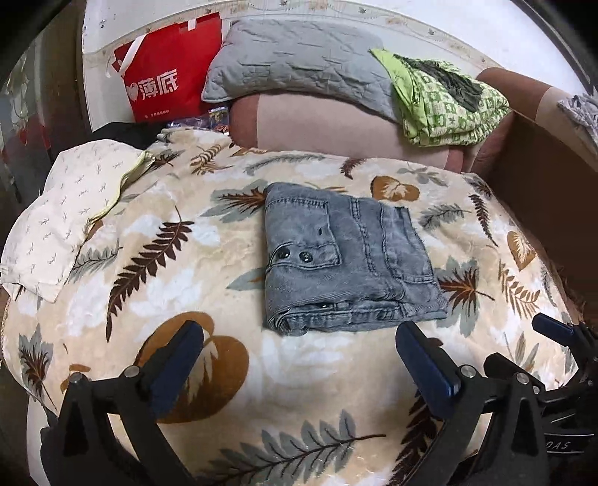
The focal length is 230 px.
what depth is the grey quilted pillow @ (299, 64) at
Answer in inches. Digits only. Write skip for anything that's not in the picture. 17.9
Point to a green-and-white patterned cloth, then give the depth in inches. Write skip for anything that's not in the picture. (448, 101), 17.1 inches
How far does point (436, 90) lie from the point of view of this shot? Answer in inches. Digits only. 17.1
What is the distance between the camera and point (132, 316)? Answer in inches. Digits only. 8.2
